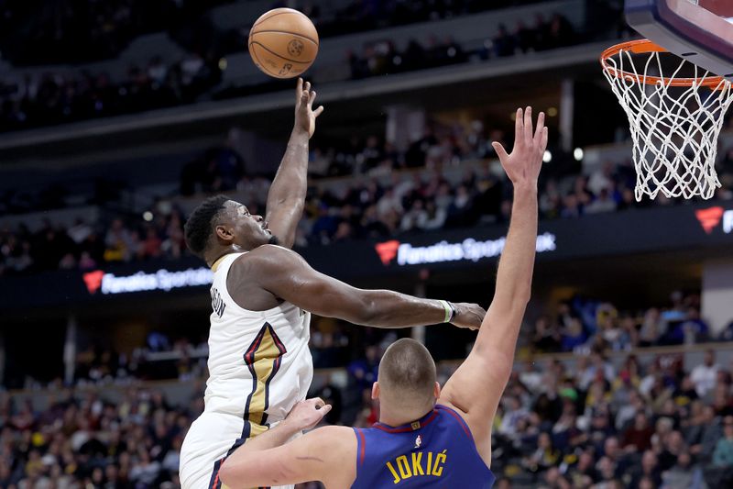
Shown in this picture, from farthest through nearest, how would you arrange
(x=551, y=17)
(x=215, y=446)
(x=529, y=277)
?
(x=551, y=17) > (x=215, y=446) > (x=529, y=277)

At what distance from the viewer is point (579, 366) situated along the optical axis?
1430 cm

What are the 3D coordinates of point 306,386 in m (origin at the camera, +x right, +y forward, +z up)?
(-0.25, 4.64, -0.59)

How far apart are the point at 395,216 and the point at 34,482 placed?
686 centimetres

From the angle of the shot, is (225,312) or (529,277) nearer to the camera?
(529,277)

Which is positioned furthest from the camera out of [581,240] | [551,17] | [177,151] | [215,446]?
[177,151]

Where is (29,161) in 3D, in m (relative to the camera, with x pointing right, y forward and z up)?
(-7.67, 25.34, 1.88)

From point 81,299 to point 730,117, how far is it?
11.7 metres

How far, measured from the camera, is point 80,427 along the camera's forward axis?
59.1ft

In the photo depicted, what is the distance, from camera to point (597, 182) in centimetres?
1662

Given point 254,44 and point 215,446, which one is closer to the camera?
point 215,446

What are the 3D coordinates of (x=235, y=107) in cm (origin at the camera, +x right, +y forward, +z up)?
(-260, 2198, 270)

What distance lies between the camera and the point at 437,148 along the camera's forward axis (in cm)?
1950

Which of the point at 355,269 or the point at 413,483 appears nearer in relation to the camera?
the point at 413,483

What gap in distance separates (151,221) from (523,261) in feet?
62.4

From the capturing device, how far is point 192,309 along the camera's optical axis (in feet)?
74.3

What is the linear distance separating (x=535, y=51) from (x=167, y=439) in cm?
894

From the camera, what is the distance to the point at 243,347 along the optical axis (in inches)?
176

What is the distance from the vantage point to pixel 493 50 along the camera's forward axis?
1952 cm

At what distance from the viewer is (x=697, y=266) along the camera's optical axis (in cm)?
1758

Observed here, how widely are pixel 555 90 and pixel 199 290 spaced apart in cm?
732

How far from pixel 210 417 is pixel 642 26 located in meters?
2.30

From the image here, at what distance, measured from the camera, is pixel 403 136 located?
21.3 m
